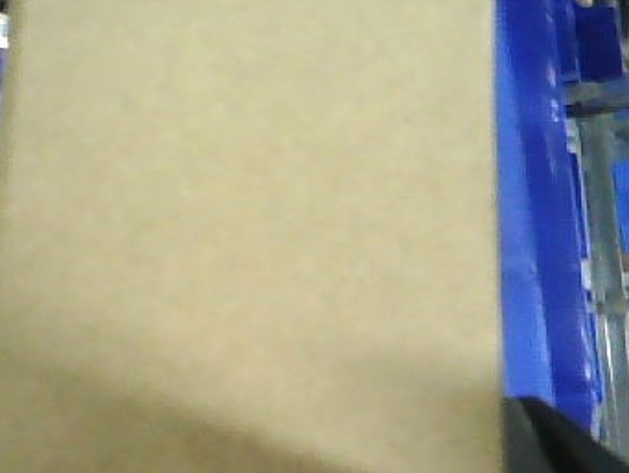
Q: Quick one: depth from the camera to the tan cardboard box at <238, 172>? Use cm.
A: 9.2cm.
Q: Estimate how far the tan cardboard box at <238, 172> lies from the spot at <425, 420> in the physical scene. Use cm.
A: 3.0cm.
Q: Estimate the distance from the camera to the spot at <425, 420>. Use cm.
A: 8.9cm.
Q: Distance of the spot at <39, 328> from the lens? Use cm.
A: 8.8cm.
